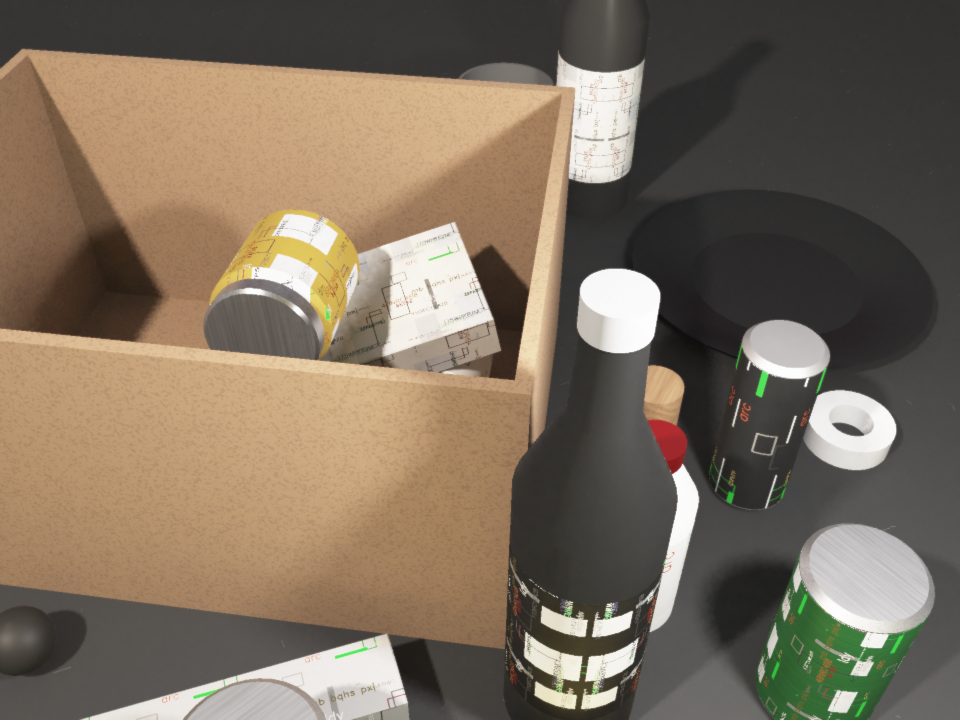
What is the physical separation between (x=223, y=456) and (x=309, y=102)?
0.297 m

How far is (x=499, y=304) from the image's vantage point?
78.5cm

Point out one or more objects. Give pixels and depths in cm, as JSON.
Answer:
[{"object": "can", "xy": [767, 412], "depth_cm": 60.0}, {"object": "plate", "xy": [784, 273], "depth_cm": 85.8}]

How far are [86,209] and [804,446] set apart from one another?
591mm

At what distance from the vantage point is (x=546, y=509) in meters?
0.417

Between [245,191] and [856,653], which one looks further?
[245,191]

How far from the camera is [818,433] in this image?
0.695 meters

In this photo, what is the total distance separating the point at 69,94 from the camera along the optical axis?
2.321 feet

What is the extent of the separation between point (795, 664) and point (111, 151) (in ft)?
1.956

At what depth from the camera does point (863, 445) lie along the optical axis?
68.7 centimetres

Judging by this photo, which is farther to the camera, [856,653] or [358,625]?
[358,625]

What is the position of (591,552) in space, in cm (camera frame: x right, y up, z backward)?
(4.8, -8.3, -41.3)

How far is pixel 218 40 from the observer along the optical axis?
1.212m

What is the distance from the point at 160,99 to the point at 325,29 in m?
0.588

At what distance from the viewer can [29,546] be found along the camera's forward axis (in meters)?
0.586

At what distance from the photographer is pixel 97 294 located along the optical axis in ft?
2.698

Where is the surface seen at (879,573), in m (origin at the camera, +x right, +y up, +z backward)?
(0.201, -0.107, -0.485)

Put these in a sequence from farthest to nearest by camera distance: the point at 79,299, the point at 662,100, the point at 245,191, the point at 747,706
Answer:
the point at 662,100
the point at 79,299
the point at 245,191
the point at 747,706
